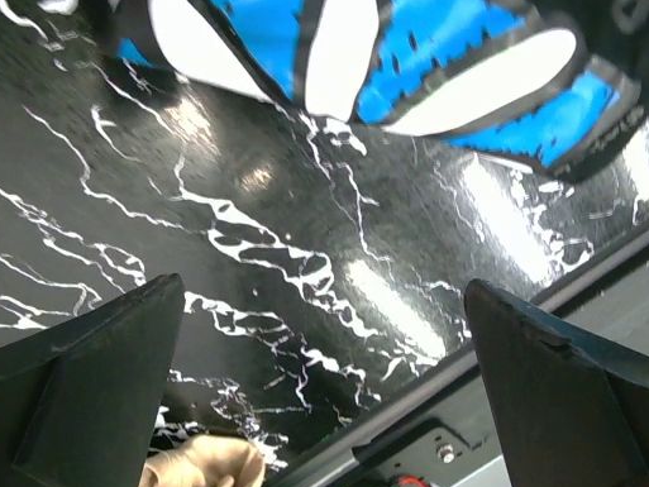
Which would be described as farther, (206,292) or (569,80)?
(206,292)

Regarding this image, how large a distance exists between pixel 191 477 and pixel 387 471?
175 millimetres

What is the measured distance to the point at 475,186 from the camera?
269 mm

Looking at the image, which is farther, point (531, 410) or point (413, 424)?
point (413, 424)

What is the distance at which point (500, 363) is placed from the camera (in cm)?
12.1

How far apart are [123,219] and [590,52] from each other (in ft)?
0.694

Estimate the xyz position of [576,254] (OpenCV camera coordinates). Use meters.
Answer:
(0.167, 0.007, 0.324)

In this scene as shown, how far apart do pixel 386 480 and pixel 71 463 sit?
382 mm

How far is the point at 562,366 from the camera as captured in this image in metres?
0.090

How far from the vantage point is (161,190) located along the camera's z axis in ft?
0.739

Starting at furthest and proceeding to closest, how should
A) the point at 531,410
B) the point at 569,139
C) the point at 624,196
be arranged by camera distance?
the point at 624,196
the point at 569,139
the point at 531,410

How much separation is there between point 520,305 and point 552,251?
223mm

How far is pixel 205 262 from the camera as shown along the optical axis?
10.00 inches

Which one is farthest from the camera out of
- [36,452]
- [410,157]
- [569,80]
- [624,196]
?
[624,196]

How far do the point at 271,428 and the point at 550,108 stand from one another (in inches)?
10.64

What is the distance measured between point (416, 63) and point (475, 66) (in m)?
0.023

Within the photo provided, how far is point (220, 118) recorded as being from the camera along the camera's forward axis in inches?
8.37

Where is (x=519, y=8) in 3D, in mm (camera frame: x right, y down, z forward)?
(71, -86, 175)

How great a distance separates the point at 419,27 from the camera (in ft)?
0.561

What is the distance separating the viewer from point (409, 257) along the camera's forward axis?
287 mm

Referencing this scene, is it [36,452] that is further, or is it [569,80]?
[569,80]

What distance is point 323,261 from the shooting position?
273 mm

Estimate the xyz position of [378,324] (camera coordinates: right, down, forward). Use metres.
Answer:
(0.034, 0.051, 0.313)
